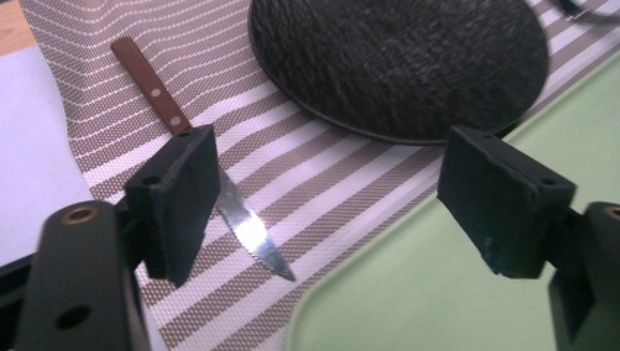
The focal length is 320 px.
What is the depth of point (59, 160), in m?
0.19
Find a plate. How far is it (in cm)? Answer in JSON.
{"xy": [398, 62], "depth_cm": 21.6}
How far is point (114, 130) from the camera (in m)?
0.20
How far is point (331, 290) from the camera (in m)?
0.15
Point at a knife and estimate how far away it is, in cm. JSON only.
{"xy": [246, 225], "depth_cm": 17.4}
